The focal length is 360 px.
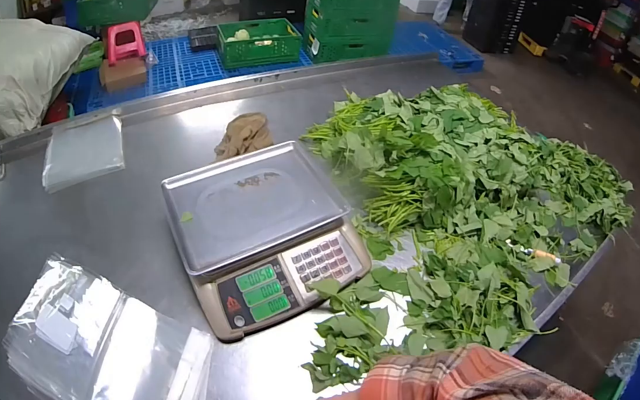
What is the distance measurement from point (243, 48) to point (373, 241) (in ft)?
6.400

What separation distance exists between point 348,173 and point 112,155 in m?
0.626

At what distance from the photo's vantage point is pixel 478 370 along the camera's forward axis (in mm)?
283

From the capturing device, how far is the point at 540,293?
719 millimetres

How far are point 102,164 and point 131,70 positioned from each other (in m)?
1.711

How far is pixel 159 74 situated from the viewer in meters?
2.248

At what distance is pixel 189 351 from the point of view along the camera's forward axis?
0.574 metres

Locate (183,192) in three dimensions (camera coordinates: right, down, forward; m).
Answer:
(-0.277, -0.008, 0.692)

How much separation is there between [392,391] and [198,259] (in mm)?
392

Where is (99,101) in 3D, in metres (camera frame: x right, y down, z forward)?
(-1.458, -0.553, 1.938)

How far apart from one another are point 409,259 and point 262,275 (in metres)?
0.327

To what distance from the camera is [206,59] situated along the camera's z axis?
2.449 meters

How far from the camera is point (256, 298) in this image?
62.4 cm

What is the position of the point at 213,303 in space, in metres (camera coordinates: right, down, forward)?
(-0.192, 0.184, 0.599)

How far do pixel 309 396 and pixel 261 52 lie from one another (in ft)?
7.305

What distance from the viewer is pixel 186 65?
235.1 centimetres

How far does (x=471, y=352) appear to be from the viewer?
1.037 feet

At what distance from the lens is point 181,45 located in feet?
8.407
